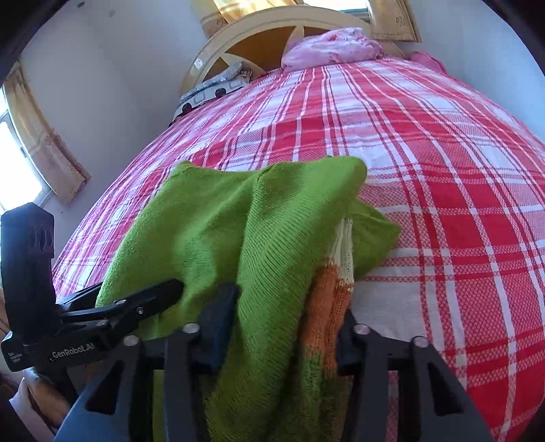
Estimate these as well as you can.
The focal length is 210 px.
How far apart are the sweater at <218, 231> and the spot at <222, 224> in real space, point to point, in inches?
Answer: Close to 0.3in.
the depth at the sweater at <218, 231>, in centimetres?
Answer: It's roughly 13.9cm from the lens.
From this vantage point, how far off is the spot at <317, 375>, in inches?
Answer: It's roughly 2.5in from the lens.
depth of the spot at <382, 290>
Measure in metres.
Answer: 0.088m, roughly.
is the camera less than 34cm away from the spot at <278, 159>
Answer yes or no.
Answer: yes
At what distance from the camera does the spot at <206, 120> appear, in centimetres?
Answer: 68.5cm.
